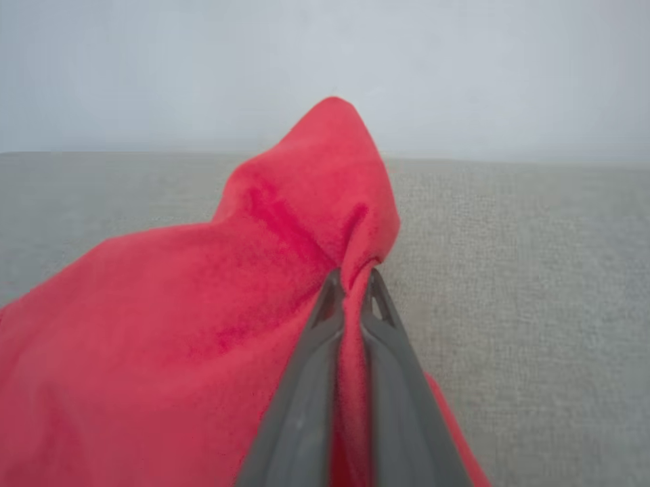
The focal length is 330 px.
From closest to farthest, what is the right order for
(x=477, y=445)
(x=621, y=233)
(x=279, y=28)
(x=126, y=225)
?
(x=477, y=445) < (x=621, y=233) < (x=126, y=225) < (x=279, y=28)

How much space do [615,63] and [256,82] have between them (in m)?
0.402

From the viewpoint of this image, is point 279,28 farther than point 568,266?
Yes

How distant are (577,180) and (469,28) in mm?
202

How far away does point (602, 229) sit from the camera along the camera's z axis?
0.197 metres

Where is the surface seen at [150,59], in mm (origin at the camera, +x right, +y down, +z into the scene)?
(-218, -232, 456)

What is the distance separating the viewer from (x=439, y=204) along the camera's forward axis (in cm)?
24.3

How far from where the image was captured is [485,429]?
12.9cm

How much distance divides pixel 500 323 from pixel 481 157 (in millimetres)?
320

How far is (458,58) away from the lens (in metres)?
0.357

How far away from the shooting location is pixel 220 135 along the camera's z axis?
506 mm

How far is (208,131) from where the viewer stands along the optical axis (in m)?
0.507

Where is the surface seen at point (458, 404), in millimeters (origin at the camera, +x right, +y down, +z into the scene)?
(60, 73, 138)

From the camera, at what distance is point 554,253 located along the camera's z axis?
7.44 inches

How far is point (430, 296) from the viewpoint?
0.596 feet

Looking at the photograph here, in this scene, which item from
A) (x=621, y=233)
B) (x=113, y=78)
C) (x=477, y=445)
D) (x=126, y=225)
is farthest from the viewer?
(x=113, y=78)

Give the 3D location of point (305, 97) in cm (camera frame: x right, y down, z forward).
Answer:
(-2.4, -18.3, 43.5)

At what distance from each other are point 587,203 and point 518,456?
0.617ft

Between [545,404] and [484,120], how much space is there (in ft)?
1.161

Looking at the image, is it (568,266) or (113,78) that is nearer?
(568,266)

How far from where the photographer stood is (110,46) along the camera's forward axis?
1.507 ft

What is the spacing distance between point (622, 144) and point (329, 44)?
0.364 metres
